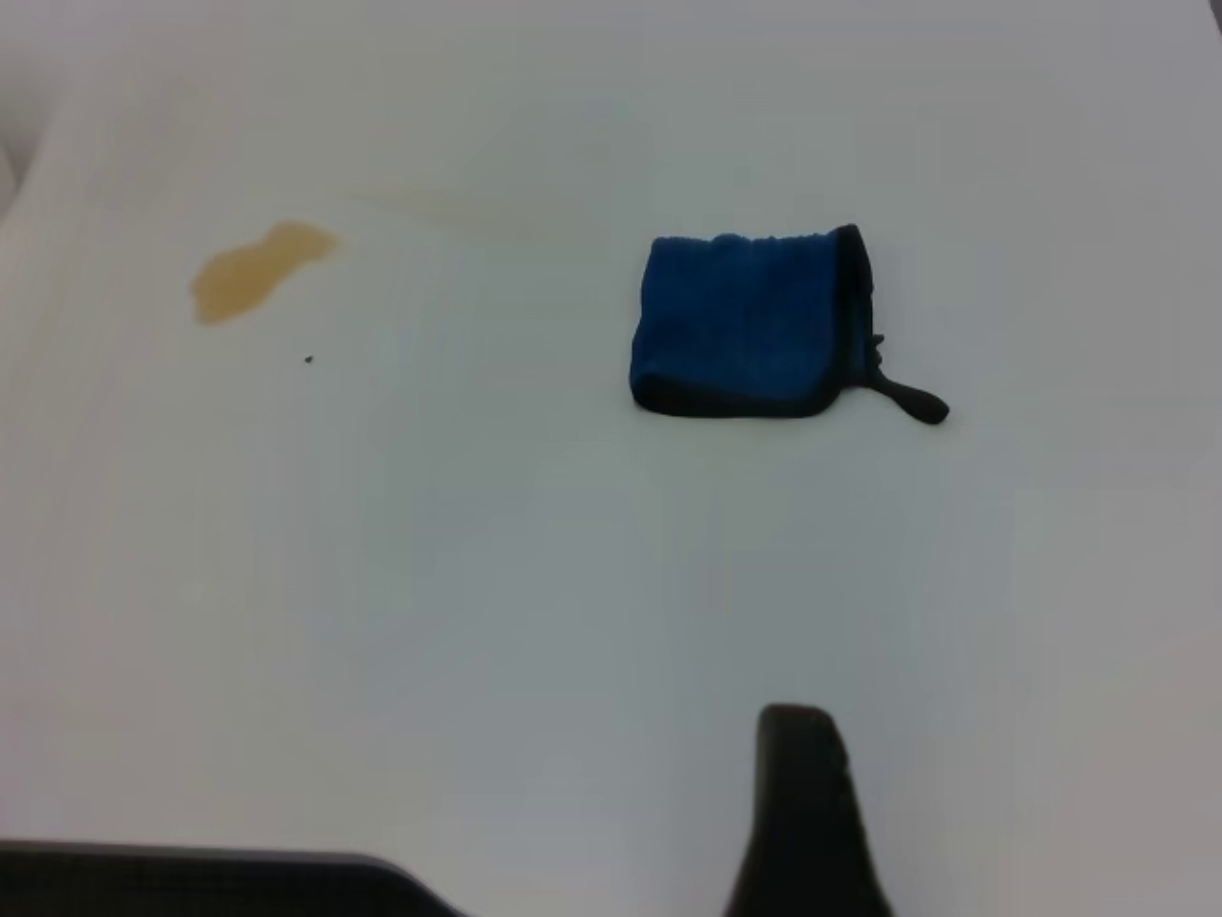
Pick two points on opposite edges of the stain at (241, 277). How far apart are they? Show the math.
Actual size ≈ 7.8 cm
Edge pixels: (198, 306), (317, 227)
Apparent size = √((317 − 198)² + (306 − 227)²) = 143 px
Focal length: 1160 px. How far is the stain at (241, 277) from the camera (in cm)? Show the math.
Depth = focal length × actual size / apparent size = 1160 × 7.8 / 143 = 63.3 cm
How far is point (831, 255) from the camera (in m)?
0.596
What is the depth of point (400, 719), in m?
0.491
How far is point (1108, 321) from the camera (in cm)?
59.1
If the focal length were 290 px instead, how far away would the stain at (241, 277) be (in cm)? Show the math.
Depth = focal length × actual size / apparent size = 290 × 7.8 / 143 = 15.8 cm
